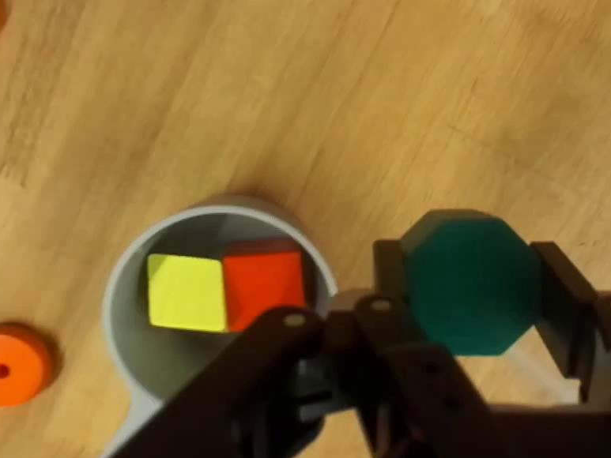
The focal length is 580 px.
Operator: How do pixel column 261, row 341 and the red-orange cube located at column 264, row 283 compare, which is closer to the camera?
Robot: Pixel column 261, row 341
Operator: So how far away from us is the yellow cube located at column 187, row 293 in this picture?
Robot: About 23.8 centimetres
Operator: Between the yellow cube located at column 187, row 293 and the red-orange cube located at column 264, row 283, how far is it?
Robot: About 3.0 centimetres
Operator: I'm checking: pixel column 96, row 245 further than 12 centimetres from the camera?
Robot: Yes
Operator: What's the depth of pixel column 597, row 138 in this frame?
Robot: About 26.3 centimetres
Operator: how about pixel column 41, row 448, is it farther than 10 centimetres from the camera
Robot: Yes
Operator: what depth is pixel column 254, row 234 at
Robot: About 26.8 centimetres
Operator: What's the range from the camera to pixel column 254, row 163?
Robot: About 26.5 centimetres
